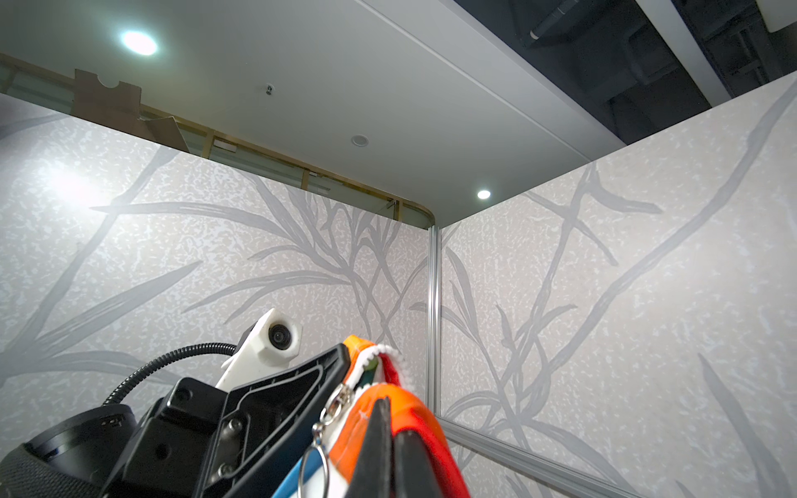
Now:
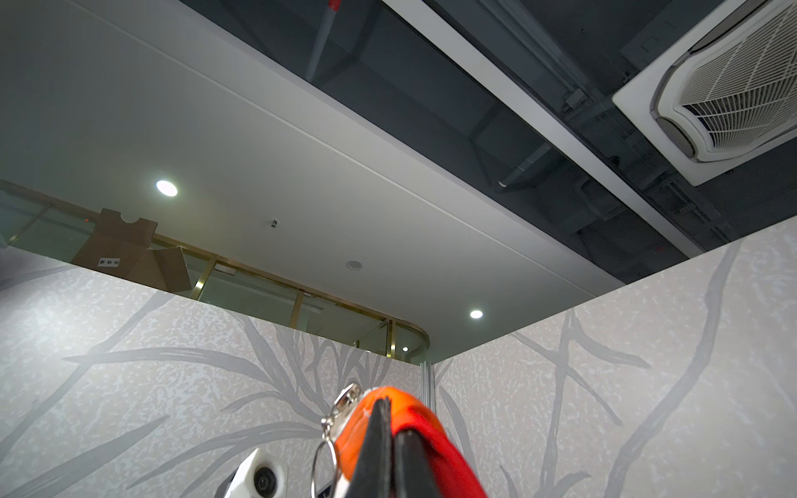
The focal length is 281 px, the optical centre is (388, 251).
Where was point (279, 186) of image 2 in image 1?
[269, 40]
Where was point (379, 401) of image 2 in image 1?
on the gripper
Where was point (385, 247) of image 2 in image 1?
[392, 119]
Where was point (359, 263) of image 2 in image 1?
[365, 138]
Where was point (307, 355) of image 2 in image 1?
[320, 215]
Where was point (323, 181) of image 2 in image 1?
[319, 31]
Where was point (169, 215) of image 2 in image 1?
[153, 83]
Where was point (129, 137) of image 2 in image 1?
out of view
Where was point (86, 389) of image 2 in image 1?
[120, 235]
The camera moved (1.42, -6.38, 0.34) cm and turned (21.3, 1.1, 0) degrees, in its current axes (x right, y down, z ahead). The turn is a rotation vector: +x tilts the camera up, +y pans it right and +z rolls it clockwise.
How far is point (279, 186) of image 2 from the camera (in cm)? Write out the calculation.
Same point in image 1: (269, 40)
Lens distortion: small, but non-square pixels can throw off triangulation
Depth by eye ~ 181.0 cm
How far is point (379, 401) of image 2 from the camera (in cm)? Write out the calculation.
Same point in image 1: it moves with the camera, so can't triangulate
Depth by eye ~ 8.8 cm
